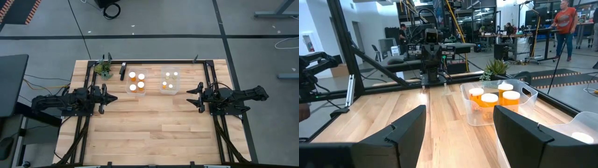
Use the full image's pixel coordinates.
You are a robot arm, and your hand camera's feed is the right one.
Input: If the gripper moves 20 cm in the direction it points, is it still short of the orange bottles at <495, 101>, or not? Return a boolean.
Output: true
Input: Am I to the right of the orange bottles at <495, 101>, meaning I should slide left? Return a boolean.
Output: false
